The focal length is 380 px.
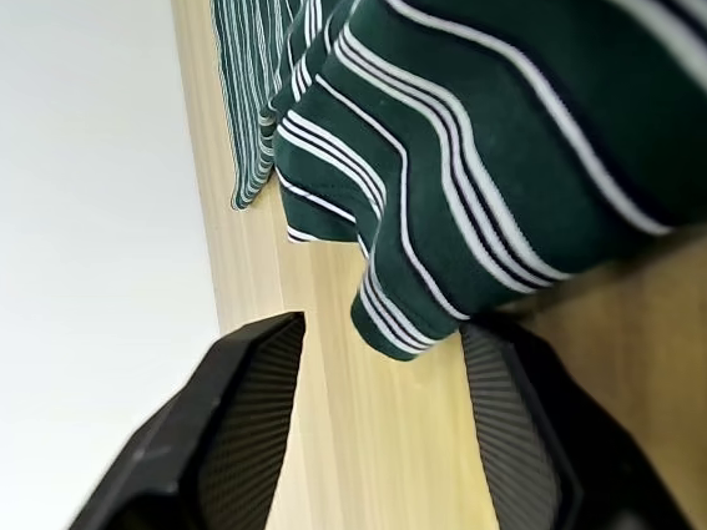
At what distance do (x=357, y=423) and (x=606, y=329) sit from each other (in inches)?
5.68

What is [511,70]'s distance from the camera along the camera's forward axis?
0.069 metres

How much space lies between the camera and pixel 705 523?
63 millimetres

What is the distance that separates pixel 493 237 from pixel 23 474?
2.314 feet

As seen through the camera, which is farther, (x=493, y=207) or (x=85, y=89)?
(x=85, y=89)

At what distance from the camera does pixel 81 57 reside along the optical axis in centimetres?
55.8

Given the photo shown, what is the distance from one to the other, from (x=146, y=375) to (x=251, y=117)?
1.547 ft

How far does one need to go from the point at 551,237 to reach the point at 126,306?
634mm

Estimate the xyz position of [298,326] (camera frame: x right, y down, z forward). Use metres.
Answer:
(-0.013, 0.015, 0.092)

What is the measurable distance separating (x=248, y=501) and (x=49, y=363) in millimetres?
622

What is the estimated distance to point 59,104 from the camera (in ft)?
1.797

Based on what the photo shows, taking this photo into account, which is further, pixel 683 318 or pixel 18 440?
pixel 18 440

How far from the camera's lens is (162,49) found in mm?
597

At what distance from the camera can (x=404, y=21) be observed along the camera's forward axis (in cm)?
7.8

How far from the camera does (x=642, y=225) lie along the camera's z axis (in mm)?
63

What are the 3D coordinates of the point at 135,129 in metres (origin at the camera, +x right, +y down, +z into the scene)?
(-0.323, -0.202, 0.586)

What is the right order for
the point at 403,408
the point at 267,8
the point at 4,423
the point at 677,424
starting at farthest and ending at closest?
the point at 4,423 > the point at 267,8 > the point at 403,408 > the point at 677,424

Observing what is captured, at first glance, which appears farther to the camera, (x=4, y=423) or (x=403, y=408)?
(x=4, y=423)

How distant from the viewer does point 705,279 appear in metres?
0.065

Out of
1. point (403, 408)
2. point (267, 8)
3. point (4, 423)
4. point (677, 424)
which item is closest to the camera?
point (677, 424)

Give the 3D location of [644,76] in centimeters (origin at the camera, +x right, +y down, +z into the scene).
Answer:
(4.4, -2.9, 5.6)

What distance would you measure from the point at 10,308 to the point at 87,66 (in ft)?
1.148

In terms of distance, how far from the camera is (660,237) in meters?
0.068
